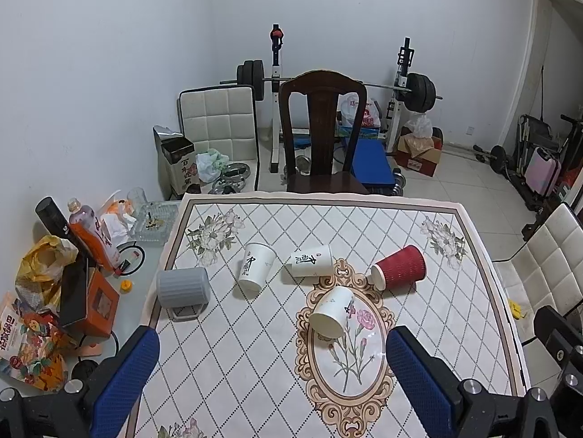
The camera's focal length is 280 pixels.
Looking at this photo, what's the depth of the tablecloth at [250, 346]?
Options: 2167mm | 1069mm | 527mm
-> 527mm
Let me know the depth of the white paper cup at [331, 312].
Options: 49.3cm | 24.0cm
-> 49.3cm
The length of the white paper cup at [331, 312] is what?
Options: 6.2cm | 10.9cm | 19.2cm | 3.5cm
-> 10.9cm
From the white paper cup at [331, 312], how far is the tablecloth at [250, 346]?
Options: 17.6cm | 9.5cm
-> 17.6cm
